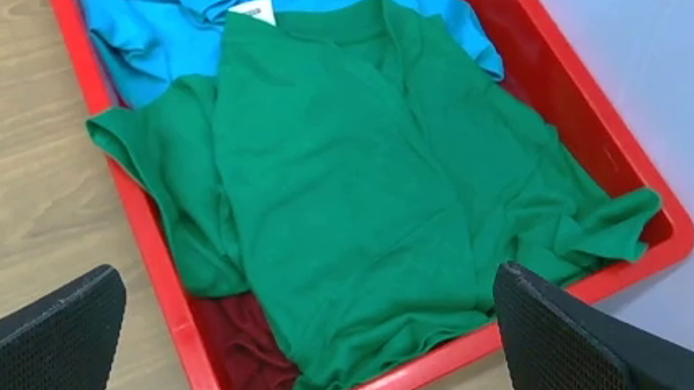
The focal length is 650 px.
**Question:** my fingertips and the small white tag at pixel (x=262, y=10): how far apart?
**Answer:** 0.311m

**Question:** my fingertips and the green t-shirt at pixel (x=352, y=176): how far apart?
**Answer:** 0.225m

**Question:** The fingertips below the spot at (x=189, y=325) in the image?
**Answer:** no

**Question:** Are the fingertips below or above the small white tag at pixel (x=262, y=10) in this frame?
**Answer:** below

